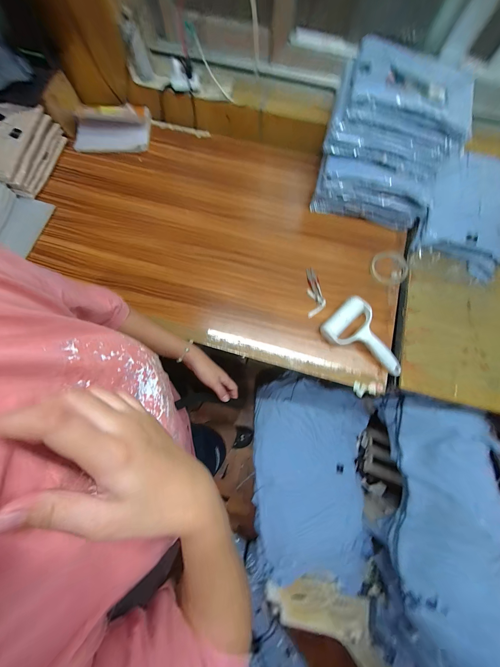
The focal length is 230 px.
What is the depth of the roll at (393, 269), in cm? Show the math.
Edges: (369, 269), (408, 269)
True size across the view ~ 9.8 cm
Size in pixels = 408 - 369 = 39 px
Distance = focal length * true size / size in pixels = 230 * 9.8 / 39 = 57.8 cm
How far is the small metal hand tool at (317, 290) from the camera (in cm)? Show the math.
Edges: (311, 268), (314, 316)
True size across the view ~ 11.8 cm
Size in pixels = sqrt((314 - 311)**2 + (316 - 268)**2) = 48 px
Distance = focal length * true size / size in pixels = 230 * 11.8 / 48 = 56.5 cm
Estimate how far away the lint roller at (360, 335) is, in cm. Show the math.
Edges: (336, 310), (399, 375)
True size across the view ~ 20.6 cm
Size in pixels = sqrt((399 - 336)**2 + (375 - 310)**2) = 91 px
Distance = focal length * true size / size in pixels = 230 * 20.6 / 91 = 52.1 cm
